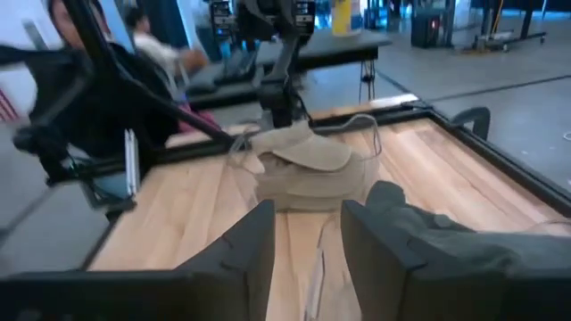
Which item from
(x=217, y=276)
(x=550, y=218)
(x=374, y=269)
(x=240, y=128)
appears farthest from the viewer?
(x=240, y=128)

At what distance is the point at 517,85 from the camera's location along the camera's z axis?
2.668 meters

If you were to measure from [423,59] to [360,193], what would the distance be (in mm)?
3962

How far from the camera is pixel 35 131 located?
691mm

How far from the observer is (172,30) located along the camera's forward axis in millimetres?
3514

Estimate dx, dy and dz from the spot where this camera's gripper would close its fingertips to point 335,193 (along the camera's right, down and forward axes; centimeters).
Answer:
(7.3, 3.4, 37.8)

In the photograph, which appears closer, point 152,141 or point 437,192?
point 437,192

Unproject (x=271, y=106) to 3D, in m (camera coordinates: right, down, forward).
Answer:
(-0.026, -0.103, 0.540)

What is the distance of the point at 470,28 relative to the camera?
13.418 feet

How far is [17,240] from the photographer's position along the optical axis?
5.881 ft

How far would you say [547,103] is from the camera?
90.08 inches

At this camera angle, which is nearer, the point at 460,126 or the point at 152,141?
the point at 460,126

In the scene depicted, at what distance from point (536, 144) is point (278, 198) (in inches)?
85.25

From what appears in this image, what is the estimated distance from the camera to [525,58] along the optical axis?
319.5cm

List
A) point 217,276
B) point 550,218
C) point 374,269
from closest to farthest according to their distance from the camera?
point 217,276 → point 374,269 → point 550,218

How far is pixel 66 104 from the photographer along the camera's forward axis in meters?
0.703

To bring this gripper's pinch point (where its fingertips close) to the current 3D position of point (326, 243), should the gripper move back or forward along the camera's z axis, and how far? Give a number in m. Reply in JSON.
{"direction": "forward", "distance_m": 0.329}

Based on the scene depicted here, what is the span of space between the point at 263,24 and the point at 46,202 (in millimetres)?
2473

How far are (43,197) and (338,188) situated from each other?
8.617 feet

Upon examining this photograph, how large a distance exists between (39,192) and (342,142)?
265.8 centimetres

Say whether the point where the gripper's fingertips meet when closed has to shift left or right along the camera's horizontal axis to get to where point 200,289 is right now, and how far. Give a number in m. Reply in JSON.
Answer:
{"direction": "left", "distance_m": 0.021}

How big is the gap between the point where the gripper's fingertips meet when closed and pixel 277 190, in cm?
38.1

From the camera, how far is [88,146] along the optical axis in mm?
784

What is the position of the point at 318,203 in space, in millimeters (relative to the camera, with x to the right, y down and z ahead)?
(57, 71, 495)

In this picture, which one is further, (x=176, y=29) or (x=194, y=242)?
(x=176, y=29)

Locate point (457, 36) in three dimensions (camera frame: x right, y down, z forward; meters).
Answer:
(2.415, -1.770, 4.024)

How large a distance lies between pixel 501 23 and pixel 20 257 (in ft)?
18.065
